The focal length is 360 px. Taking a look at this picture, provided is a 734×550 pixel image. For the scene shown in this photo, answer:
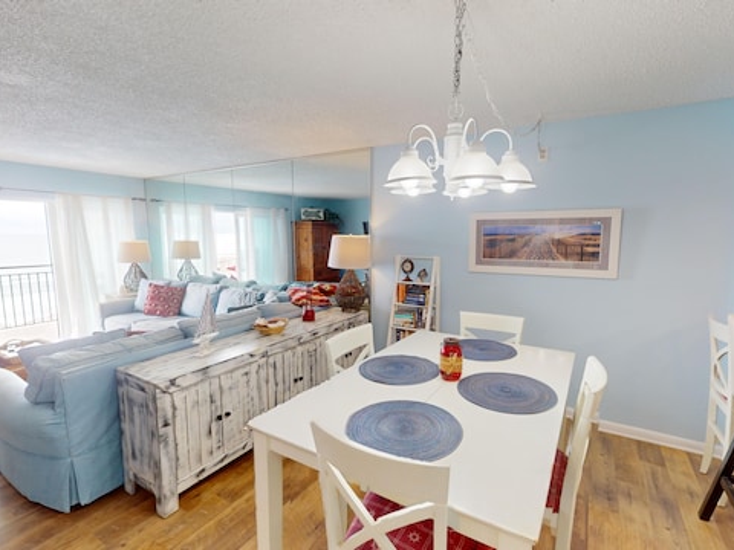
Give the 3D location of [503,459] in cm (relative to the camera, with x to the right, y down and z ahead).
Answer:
(41, 55, 106)

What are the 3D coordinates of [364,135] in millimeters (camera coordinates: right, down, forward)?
(-4, -1130, 2928)

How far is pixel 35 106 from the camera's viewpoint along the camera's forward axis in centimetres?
243

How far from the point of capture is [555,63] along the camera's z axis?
167 cm

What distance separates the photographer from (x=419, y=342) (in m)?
2.20

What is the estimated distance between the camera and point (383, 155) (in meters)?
3.26

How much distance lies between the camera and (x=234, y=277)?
15.4 feet

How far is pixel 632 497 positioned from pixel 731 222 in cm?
172

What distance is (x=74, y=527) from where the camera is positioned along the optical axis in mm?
1846

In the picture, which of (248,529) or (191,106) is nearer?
(248,529)

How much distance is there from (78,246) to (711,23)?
603 cm

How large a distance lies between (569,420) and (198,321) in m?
2.76

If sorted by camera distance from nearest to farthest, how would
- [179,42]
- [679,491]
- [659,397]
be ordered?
[179,42] → [679,491] → [659,397]

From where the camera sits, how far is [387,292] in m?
3.42

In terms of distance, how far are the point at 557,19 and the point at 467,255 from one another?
1.83 m

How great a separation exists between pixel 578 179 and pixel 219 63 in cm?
232

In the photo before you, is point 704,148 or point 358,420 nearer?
point 358,420

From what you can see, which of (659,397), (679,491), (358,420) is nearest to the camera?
(358,420)

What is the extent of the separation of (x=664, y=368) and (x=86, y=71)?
380 centimetres

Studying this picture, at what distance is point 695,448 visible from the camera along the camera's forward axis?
2.23 m

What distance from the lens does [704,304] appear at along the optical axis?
2160 mm

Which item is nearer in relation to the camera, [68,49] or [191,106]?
[68,49]

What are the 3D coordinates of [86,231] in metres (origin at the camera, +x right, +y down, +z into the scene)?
(-3.52, -0.55, 4.81)
